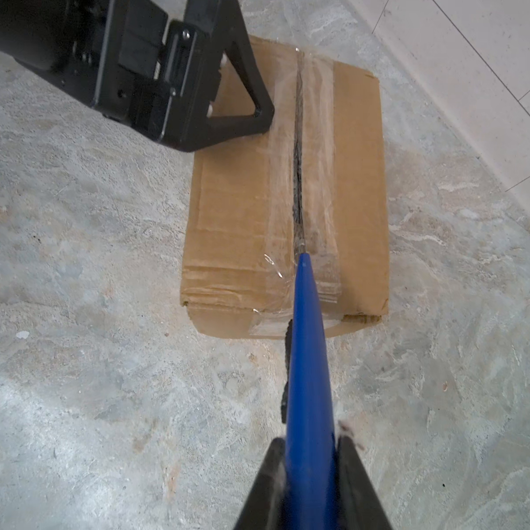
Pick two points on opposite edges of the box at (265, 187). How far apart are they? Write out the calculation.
Actual size ≈ 12.6 cm
Edges: (191, 186), (385, 190)
Size in pixels = √((385 − 191)² + (190 − 186)²) = 194 px
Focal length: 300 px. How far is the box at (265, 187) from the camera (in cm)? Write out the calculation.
Distance from the camera = focal length × actual size / size in pixels = 300 × 12.6 / 194 = 19.5 cm
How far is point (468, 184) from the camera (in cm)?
45.6
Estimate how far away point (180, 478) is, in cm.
27.4
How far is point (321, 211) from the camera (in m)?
0.186
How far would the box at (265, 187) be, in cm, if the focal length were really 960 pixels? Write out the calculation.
Distance from the camera = focal length × actual size / size in pixels = 960 × 12.6 / 194 = 62.4 cm
